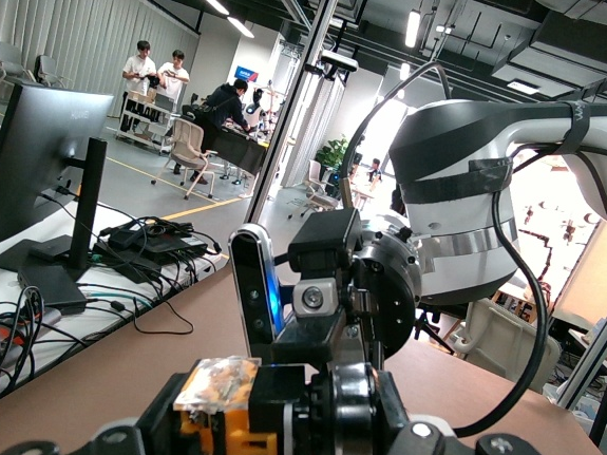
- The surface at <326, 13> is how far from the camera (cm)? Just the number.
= 146.2
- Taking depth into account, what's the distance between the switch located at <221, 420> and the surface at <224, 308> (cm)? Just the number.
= 103.1
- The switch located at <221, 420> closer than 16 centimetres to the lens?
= yes
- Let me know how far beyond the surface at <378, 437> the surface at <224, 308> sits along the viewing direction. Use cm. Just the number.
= 99.3
